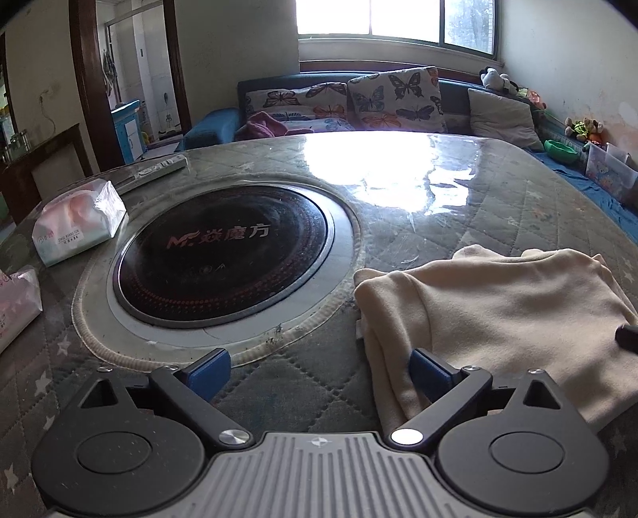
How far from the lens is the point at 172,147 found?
2.792 metres

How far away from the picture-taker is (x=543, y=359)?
140 millimetres

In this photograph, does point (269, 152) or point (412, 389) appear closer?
point (412, 389)

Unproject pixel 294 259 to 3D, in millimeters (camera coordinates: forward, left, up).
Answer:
(258, 23, 18)

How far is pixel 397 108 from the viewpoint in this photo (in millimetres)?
1546

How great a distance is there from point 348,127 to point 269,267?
154.6 cm

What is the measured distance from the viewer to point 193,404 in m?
0.074

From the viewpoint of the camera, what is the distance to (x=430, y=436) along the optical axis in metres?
0.062

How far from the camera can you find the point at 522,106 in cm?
152.0

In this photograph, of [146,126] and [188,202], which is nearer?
[188,202]

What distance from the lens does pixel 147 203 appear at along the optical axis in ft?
1.190

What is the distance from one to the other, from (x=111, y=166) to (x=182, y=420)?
252.5 cm

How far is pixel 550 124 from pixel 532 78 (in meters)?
0.591

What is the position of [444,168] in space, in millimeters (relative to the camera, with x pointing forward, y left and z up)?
(399, -188, 170)

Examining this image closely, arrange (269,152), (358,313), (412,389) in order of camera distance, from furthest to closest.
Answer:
(269,152), (358,313), (412,389)

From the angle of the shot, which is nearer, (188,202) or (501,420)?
(501,420)

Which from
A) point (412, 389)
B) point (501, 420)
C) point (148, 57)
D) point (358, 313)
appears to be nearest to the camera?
point (501, 420)

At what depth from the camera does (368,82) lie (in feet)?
4.829

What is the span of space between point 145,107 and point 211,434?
4.206 m

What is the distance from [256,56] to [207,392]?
2003 millimetres

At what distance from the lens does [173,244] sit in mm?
284

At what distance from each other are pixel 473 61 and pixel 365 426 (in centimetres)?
313.8

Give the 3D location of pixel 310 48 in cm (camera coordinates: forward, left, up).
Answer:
(186.4, 8.9, 190.0)
